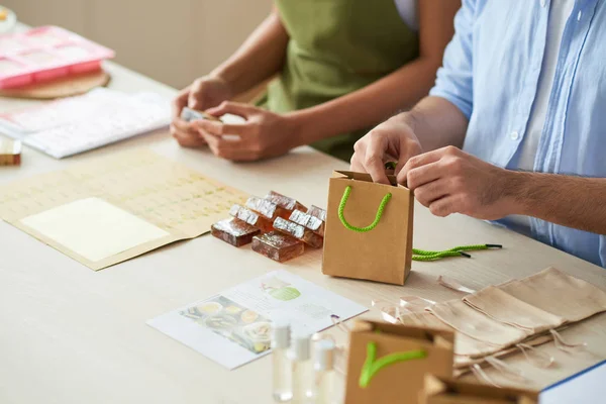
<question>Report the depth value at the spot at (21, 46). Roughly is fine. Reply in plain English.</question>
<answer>7 feet, roughly.</answer>
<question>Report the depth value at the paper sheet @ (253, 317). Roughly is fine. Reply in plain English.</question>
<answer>5 feet, roughly.</answer>
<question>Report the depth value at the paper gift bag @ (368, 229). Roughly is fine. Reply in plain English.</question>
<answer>5 feet, roughly.</answer>
